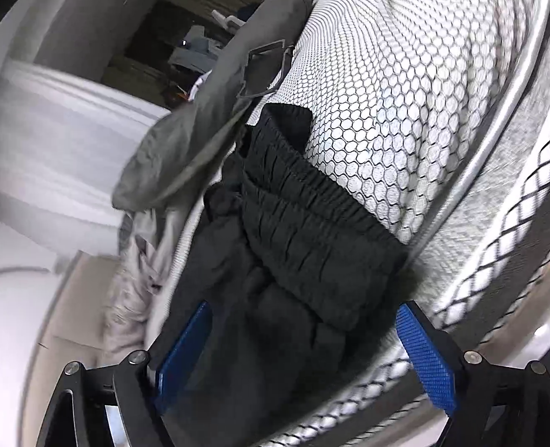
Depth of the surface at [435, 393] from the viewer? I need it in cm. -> ~5.7 centimetres
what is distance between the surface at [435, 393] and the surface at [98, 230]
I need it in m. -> ~2.590 metres
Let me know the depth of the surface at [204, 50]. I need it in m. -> ~3.184 metres
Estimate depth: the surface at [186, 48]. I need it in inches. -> ~120.9 inches
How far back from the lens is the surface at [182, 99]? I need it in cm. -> ~307.8 centimetres
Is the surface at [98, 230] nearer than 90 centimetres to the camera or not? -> no
